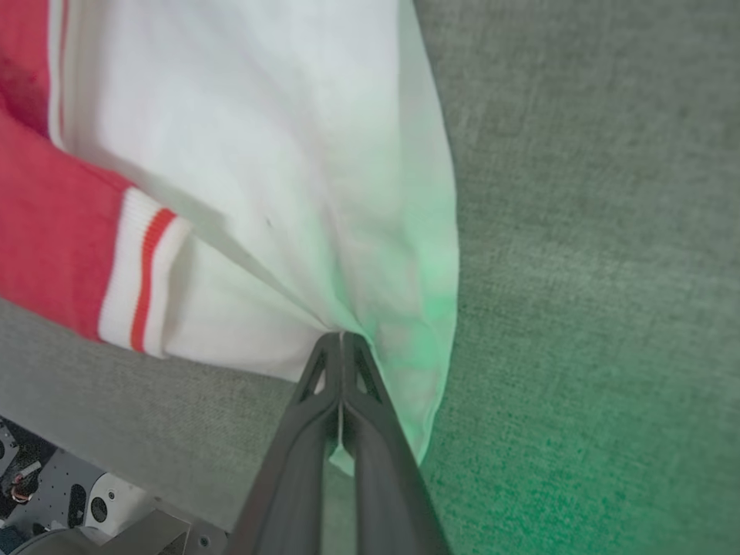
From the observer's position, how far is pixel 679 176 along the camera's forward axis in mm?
81

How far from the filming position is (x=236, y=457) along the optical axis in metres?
0.117

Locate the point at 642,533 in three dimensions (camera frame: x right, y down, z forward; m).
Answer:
(0.063, 0.060, 0.091)

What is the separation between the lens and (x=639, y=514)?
0.091 m

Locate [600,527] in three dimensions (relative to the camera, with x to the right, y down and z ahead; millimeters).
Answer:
(55, 59, 93)

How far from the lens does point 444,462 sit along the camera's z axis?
101 mm

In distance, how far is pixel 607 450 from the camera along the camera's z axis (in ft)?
0.298

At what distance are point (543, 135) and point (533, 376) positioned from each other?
0.054 meters

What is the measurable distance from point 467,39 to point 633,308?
2.66 inches

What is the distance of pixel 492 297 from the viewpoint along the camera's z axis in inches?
3.63

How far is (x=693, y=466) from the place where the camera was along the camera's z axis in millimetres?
87

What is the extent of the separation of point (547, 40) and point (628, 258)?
1.90 inches

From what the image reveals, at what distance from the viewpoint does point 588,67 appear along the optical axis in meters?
0.079

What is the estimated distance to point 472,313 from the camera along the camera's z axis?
0.093 metres

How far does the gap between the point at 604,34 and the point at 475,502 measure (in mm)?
110

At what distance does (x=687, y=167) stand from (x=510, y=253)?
3.7cm

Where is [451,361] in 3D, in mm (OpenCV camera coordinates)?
(20, 21, 96)

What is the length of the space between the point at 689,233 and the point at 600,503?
64 millimetres
